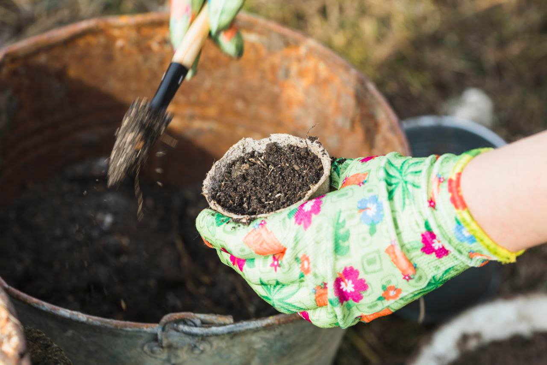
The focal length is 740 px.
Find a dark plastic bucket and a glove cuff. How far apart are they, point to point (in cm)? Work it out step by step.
Dark plastic bucket: pixel (472, 278), depth: about 91.8 cm
Glove cuff: pixel (460, 214), depth: about 50.1 cm
Offset in the image plane: about 15.4 cm
Depth offset = 91.8 - 50.1 = 41.7 cm
Straight-line distance = sqrt(offset in the image plane^2 + depth offset^2) = sqrt(15.4^2 + 41.7^2) = 44.5 cm
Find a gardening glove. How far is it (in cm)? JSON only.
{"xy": [360, 239], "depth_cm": 52.5}
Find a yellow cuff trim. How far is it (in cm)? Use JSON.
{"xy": [471, 221], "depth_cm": 50.0}
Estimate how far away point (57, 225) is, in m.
0.884
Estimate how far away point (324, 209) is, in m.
0.529
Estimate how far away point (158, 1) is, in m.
1.209
